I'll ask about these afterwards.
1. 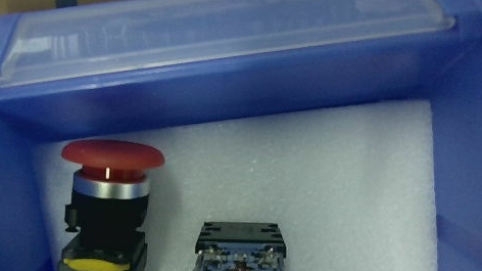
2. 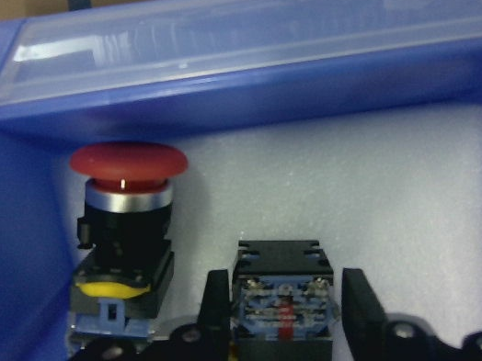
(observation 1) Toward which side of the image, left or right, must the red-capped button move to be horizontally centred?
right
